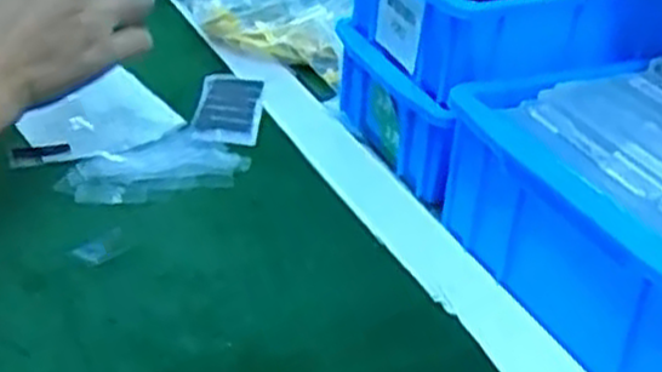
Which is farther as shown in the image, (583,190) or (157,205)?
(157,205)

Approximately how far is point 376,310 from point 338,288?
0.022m

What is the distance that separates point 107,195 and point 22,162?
62 millimetres

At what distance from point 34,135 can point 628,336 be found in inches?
14.20

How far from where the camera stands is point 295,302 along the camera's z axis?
445 millimetres

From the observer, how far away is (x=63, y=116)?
571mm

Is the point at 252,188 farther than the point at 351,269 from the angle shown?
Yes

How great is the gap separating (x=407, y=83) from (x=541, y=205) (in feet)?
0.473

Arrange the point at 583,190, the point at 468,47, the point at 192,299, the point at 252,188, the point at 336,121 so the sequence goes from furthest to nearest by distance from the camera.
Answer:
the point at 336,121
the point at 252,188
the point at 468,47
the point at 192,299
the point at 583,190

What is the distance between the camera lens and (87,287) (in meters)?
0.438

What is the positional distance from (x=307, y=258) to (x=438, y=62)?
0.127 metres

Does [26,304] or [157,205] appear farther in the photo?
[157,205]

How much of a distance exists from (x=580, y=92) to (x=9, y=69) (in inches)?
11.38

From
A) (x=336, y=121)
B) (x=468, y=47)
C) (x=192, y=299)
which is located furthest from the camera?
(x=336, y=121)

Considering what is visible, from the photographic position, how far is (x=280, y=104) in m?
0.624

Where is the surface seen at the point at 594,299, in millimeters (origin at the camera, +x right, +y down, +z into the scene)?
(111, 49, 413)

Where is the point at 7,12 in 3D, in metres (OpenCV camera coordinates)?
(-0.162, -0.087, 0.443)

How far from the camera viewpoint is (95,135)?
563mm

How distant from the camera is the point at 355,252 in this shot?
1.579 feet

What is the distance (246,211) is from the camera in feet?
1.681

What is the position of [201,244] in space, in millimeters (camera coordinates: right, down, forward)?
(-69, 31, 483)

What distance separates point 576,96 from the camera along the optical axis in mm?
489

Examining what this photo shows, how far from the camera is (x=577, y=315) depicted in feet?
1.403
